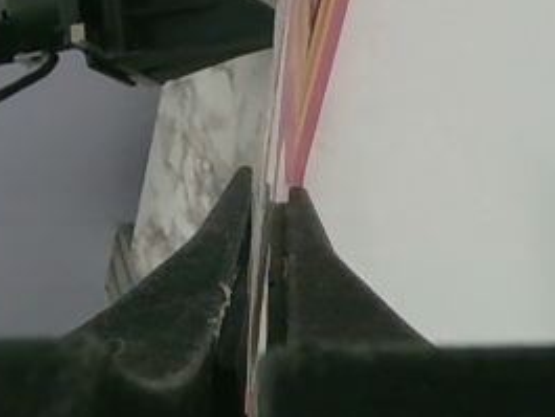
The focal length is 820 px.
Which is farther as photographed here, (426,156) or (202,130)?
(202,130)

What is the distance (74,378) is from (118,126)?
0.747m

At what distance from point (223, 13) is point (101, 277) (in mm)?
484

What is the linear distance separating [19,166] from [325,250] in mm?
689

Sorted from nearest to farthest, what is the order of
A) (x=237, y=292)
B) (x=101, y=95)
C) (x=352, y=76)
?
(x=237, y=292) → (x=352, y=76) → (x=101, y=95)

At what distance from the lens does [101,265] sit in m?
0.828

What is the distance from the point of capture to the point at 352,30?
1.216ft

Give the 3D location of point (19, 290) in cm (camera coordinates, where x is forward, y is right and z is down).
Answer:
(81.3, -24.6, 7.6)

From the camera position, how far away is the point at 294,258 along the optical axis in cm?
10.8

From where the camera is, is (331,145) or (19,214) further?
(19,214)

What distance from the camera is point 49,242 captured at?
0.799 m

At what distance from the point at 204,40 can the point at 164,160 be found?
0.285m

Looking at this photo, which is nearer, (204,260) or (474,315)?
(204,260)

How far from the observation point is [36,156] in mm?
756

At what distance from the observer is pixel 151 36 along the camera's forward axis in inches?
15.88

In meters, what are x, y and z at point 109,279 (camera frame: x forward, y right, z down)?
(0.826, -0.163, 0.067)

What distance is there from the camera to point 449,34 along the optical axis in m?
0.296

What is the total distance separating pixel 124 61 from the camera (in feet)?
1.328

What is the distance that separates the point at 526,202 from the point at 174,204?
417 mm

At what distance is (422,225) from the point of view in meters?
0.306

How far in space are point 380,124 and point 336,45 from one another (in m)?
0.064

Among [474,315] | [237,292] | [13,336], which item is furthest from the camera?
[13,336]

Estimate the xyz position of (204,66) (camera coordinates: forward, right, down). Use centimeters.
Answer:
(41.9, -3.8, -7.3)
